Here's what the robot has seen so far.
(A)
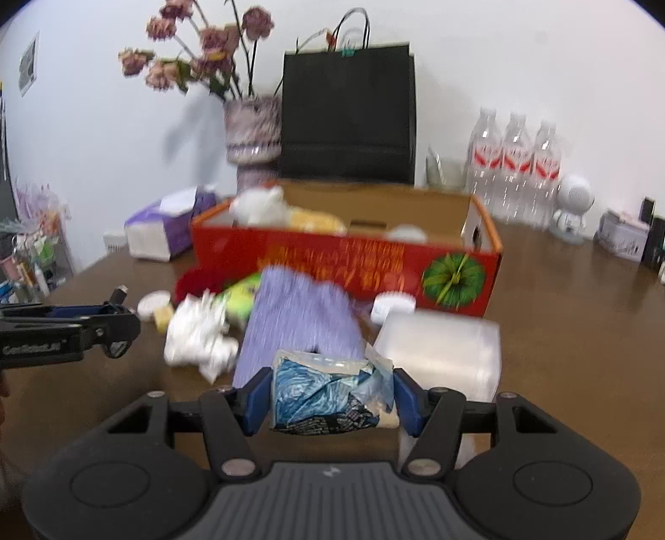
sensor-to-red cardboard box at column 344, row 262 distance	30 cm.
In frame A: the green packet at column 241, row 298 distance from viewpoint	29 cm.
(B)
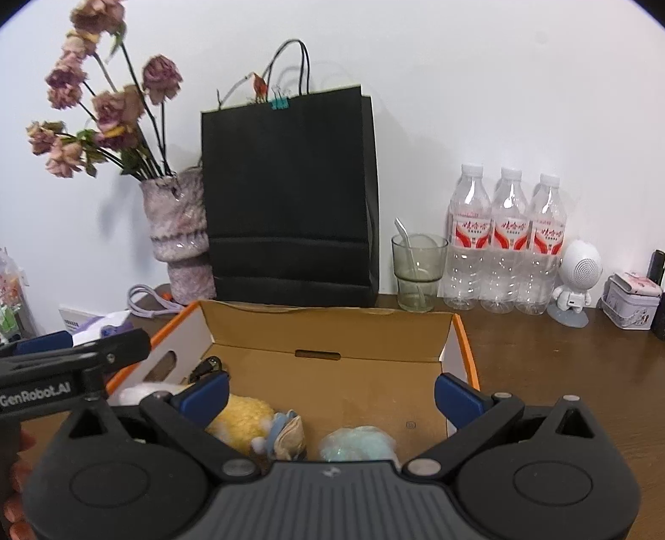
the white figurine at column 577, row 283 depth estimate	39 cm.
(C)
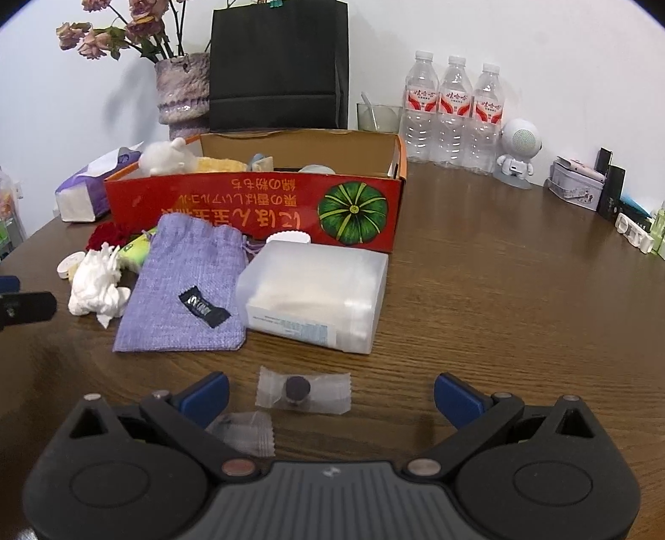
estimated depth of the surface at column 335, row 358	18 cm.
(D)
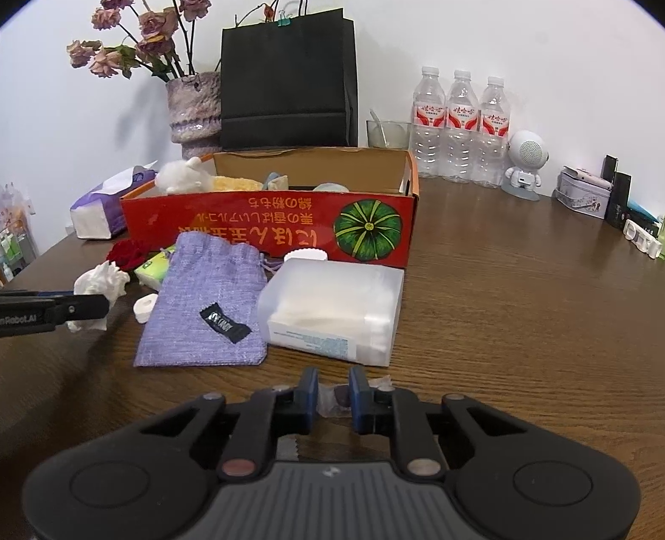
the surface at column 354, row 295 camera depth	19 cm.
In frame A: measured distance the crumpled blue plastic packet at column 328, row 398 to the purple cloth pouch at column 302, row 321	15 cm.
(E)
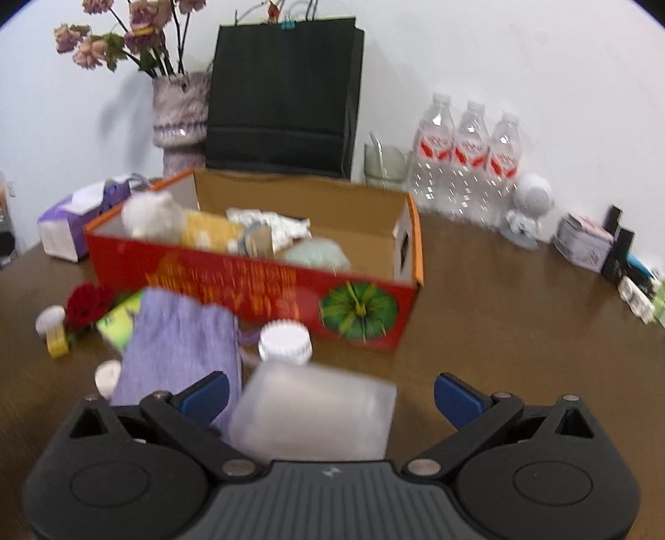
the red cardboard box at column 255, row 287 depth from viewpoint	24 cm.
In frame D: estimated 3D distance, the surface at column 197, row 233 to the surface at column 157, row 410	17 cm.
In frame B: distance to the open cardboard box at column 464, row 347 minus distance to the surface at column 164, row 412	20 cm.
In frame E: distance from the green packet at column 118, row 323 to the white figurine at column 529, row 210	62 cm.
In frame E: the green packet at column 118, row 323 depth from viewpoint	22 cm.
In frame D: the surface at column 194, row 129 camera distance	57 cm.
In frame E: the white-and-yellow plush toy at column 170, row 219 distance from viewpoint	27 cm.
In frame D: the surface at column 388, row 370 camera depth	19 cm.
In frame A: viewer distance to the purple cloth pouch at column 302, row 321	26 cm.
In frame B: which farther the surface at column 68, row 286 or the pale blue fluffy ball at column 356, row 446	The surface at column 68, row 286.
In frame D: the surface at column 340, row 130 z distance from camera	52 cm.
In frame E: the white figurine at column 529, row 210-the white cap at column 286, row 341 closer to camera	The white cap.
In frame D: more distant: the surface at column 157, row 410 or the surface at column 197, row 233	The surface at column 197, row 233.
